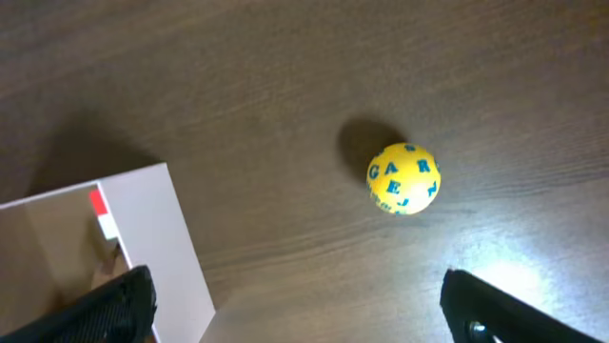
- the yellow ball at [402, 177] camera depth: 10.3 inches
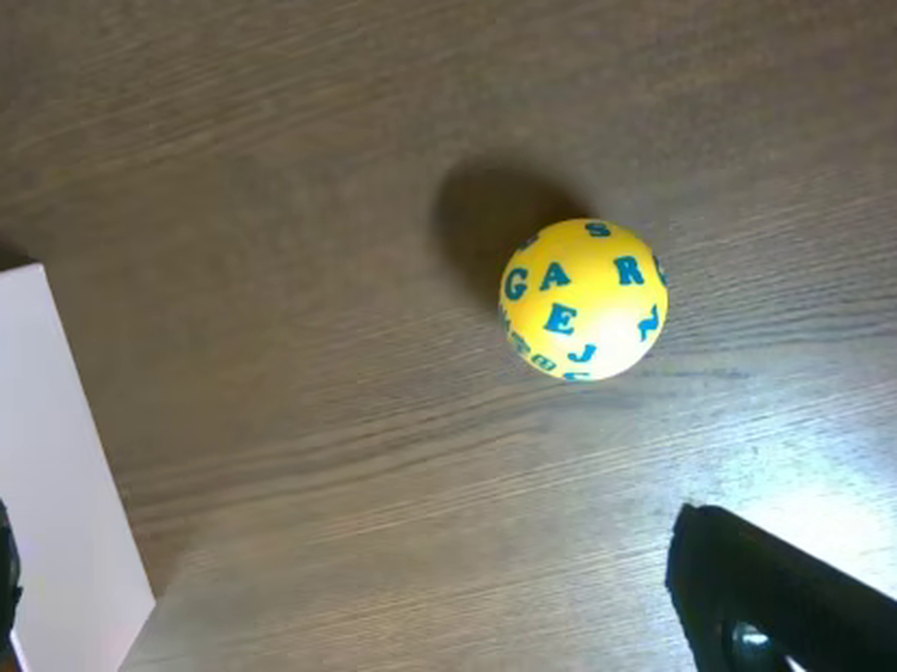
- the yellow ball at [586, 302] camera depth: 10.3 inches
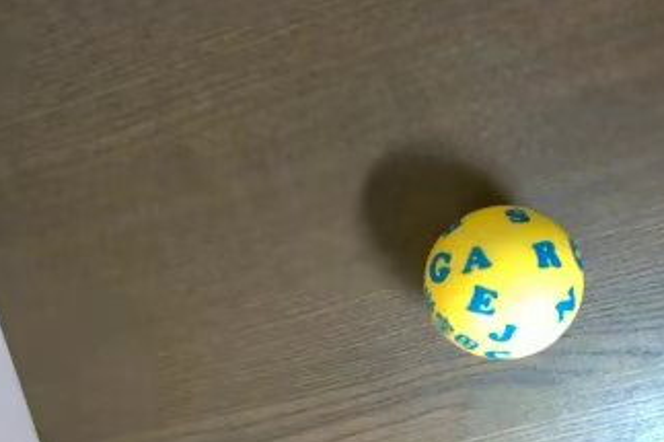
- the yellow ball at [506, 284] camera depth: 10.3 inches
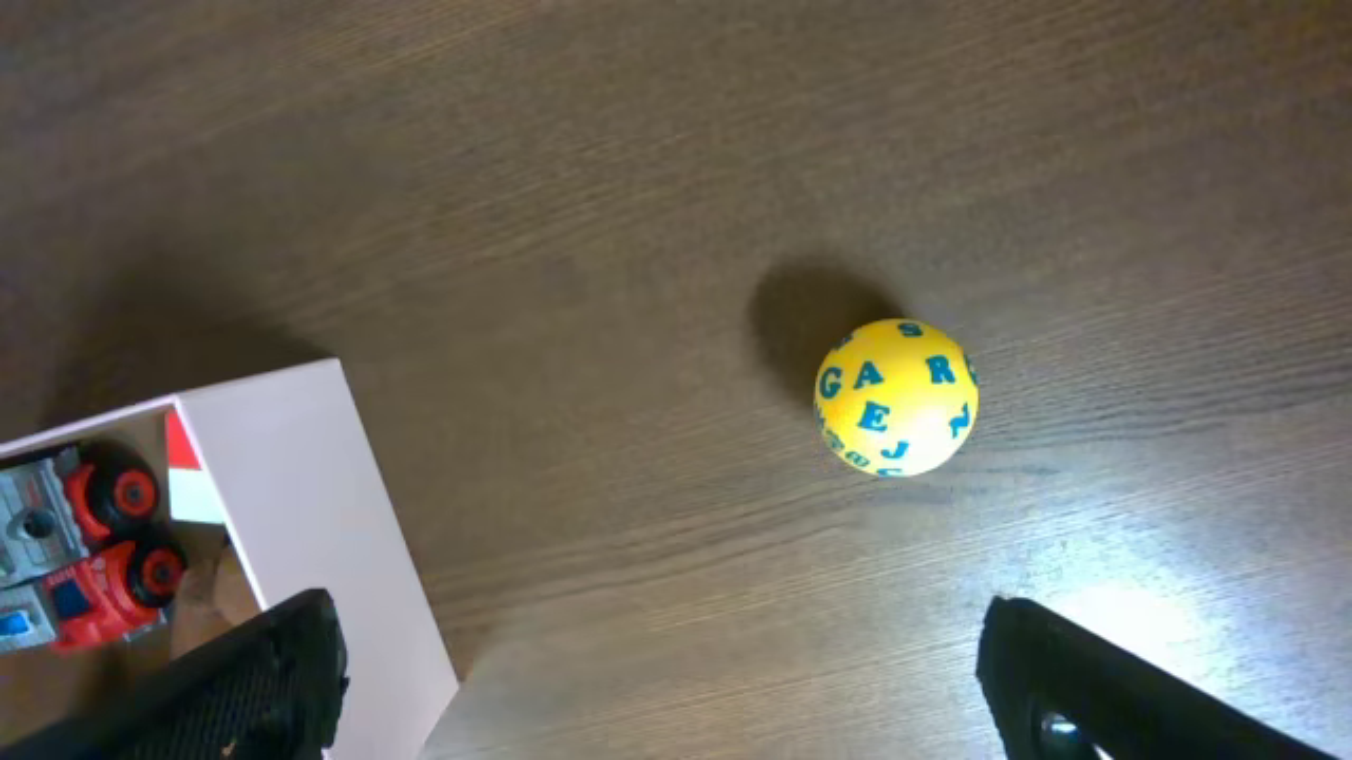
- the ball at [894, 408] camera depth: 10.3 inches
